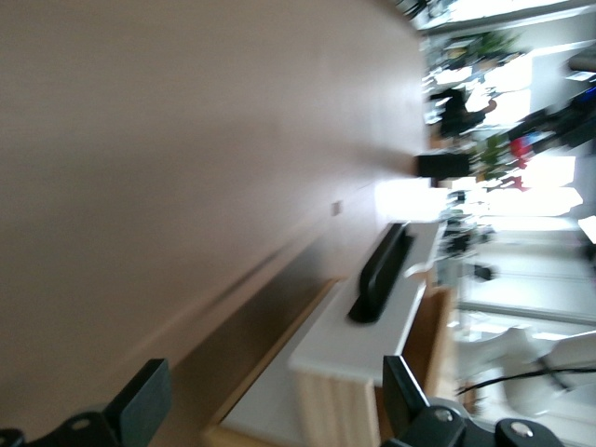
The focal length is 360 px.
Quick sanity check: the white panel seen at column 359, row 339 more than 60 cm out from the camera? No
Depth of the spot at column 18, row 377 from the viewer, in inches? The camera is 8.6 in from the spot at column 18, row 377.
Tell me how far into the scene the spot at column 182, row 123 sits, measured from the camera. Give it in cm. 32.9 cm.
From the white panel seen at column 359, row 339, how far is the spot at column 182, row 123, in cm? They're about 24.6 cm apart.
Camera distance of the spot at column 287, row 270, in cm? Close to 50.4 cm.
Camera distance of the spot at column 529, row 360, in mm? The camera is 944 mm from the spot at column 529, row 360.
